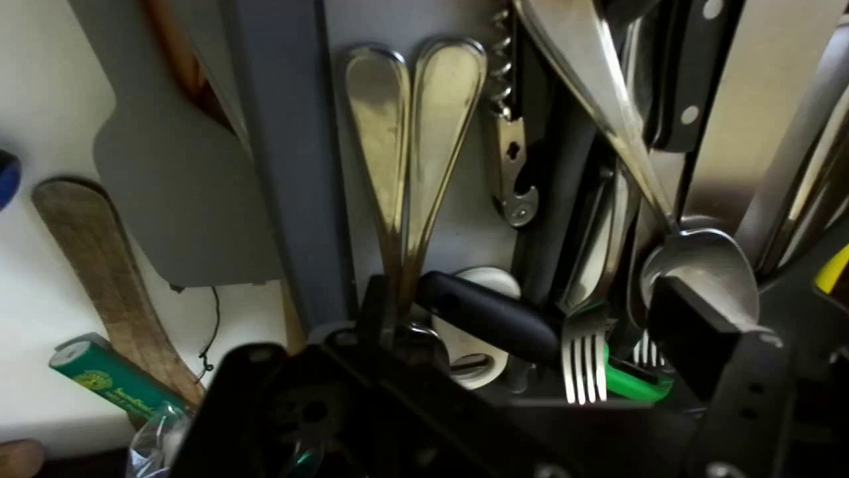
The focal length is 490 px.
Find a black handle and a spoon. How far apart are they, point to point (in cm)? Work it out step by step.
Black handle: at (491, 318), depth ~ 23.4 cm
Spoon: at (709, 259), depth ~ 22.9 cm
Gap across the image ~ 10.6 cm
Depth gap = 23.4 - 22.9 = 0.5 cm
Straight-line distance = sqrt(gap across the image**2 + depth gap**2) = sqrt(10.6**2 + 0.5**2) = 10.6 cm
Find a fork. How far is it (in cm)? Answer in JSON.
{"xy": [584, 369], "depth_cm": 25.5}
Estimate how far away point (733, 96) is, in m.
0.184
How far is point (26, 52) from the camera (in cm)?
16.0
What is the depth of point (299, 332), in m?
0.265
